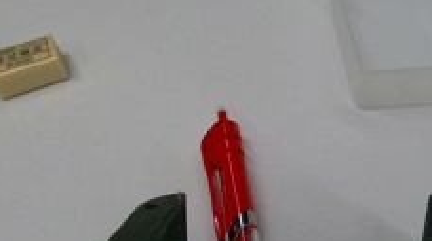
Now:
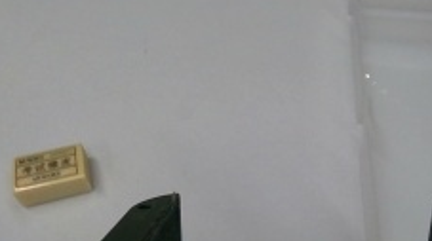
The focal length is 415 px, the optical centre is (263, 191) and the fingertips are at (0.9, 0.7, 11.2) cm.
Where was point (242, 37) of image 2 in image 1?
out of view
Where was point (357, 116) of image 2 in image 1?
out of view
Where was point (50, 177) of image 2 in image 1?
[23, 62]
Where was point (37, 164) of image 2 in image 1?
[8, 54]
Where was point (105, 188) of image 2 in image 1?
[81, 75]
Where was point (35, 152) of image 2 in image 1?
[5, 47]
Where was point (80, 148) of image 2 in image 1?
[51, 39]
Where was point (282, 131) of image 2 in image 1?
[253, 10]
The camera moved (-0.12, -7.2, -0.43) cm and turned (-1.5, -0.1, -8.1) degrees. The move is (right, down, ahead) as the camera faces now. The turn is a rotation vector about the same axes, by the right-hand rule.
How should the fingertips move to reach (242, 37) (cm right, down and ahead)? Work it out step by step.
Match in image 1: out of view, so can't triangulate
Depth ≈ 27.1 cm
Right of the camera = (x - centre x) × depth / focal length = (242 - 263) × 27.1 / 415 = -1.4 cm
Down from the camera = (y - centre y) × depth / focal length = (37 - 191) × 27.1 / 415 = -10.1 cm
Offset = (right, down, depth) - fingertips = (-1.4, -10.1, 27.1) - (0.9, 0.7, 11.2) = (-2.3, -10.8, 15.9) cm
Would the fingertips close on that exact spot? no
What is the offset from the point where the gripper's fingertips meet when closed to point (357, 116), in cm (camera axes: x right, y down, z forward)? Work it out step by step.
Match in image 1: out of view, so can't triangulate
Depth ≈ 23.4 cm
Right of the camera = (x - centre x) × depth / focal length = (357 - 263) × 23.4 / 415 = 5.3 cm
Down from the camera = (y - centre y) × depth / focal length = (116 - 191) × 23.4 / 415 = -4.2 cm
Offset = (right, down, depth) - fingertips = (5.3, -4.2, 23.4) - (0.9, 0.7, 11.2) = (4.4, -4.9, 12.2) cm
Would the fingertips close on that exact spot? no
